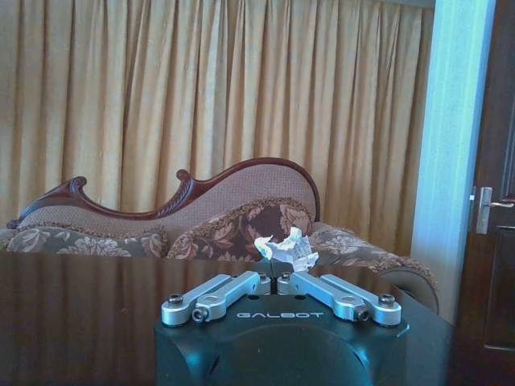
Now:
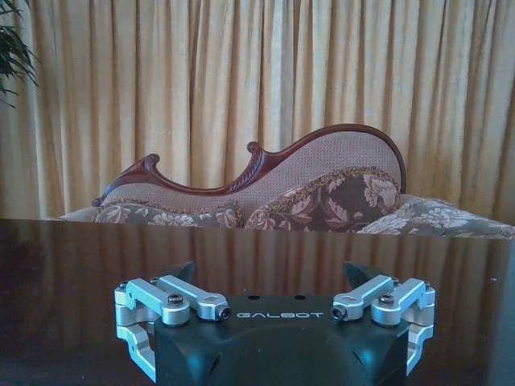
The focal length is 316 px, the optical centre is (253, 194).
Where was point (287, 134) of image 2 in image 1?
[218, 163]
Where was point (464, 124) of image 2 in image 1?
[372, 161]
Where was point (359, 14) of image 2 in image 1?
[285, 60]
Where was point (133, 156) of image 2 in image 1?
[59, 177]
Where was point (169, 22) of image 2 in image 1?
[106, 48]
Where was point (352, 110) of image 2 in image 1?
[278, 144]
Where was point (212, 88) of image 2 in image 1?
[146, 114]
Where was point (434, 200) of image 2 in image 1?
[339, 229]
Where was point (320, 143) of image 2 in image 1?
[245, 174]
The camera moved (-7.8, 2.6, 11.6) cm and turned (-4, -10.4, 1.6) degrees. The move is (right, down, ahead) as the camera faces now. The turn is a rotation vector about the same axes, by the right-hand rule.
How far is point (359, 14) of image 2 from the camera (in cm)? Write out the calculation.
In image 1: (285, 60)
Lens distortion: small
Without the rotation = (285, 60) rotated by (4, 10.4, -1.6) degrees = (342, 26)
Disparity in x = 342 - 359 = -17 px
Pixels from centre = 342 - 253 = 89 px
Depth = (focal length · move right - pixels from centre · move ahead) / disparity = (316 · (-7.8) - 89 · 11.6) / (-17) = (-2464.8 - 1032.4) / (-17) = -3497.2 / (-17) = 205.7 cm
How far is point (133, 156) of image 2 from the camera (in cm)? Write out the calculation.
In image 1: (59, 177)
Lens distortion: small
Without the rotation = (59, 177) rotated by (4, 10.4, -1.6) degrees = (129, 161)
Disparity in y = 161 - 156 = 5 px, too small to triangulate
Estimated depth ≈ 225.9 cm
